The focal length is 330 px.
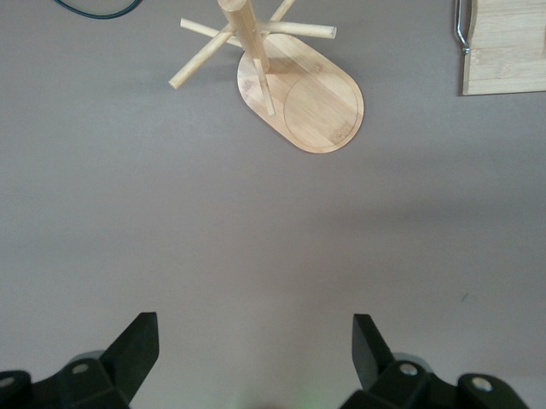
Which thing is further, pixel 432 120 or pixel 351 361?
pixel 351 361

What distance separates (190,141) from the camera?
1.846ft

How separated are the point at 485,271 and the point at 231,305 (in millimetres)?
471

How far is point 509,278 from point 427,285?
148 mm

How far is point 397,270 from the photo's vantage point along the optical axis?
0.60 metres

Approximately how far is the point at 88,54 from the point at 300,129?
14.55 inches

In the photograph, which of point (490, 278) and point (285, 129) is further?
point (490, 278)

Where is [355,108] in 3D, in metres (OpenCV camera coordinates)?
(0.128, -0.161, 0.532)

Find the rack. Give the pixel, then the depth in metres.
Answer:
[294,89], 0.529 metres

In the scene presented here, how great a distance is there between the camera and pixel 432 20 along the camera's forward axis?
1.672 ft

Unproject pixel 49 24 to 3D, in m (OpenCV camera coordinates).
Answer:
(-0.364, -0.297, 0.529)

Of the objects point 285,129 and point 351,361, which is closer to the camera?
point 285,129

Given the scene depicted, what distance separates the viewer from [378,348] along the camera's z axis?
118 mm

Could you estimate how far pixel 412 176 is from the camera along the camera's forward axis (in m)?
0.56

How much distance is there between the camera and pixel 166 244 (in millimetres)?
605

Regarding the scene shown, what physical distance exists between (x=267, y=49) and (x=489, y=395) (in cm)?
52.5

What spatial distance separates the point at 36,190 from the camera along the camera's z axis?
1.933 ft

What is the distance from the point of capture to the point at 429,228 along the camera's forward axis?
1.911ft
